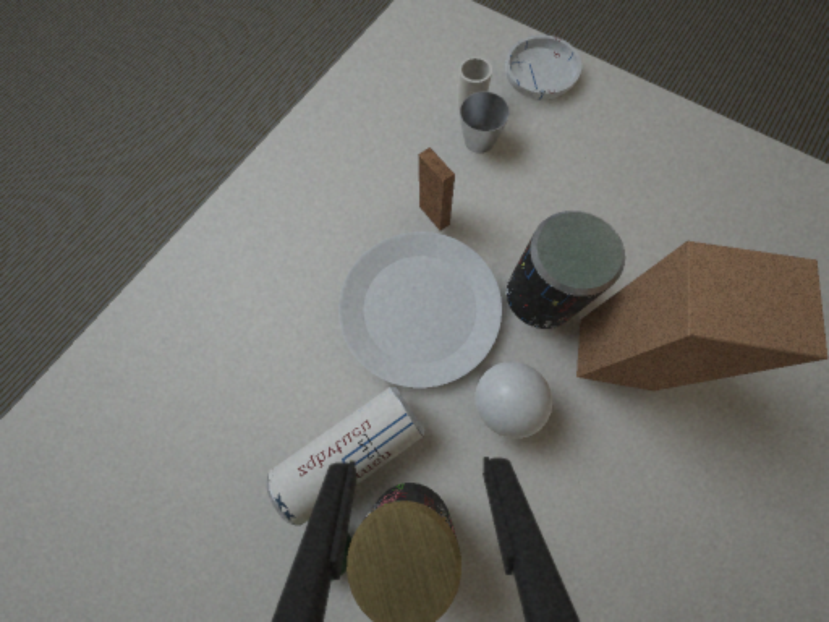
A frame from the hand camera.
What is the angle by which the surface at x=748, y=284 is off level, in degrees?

Around 0 deg

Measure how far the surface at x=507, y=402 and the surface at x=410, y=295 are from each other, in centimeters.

Around 15.3cm

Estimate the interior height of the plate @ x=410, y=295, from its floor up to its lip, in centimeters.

Around 0.9cm

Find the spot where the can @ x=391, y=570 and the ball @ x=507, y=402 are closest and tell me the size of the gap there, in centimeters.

Around 7.3cm

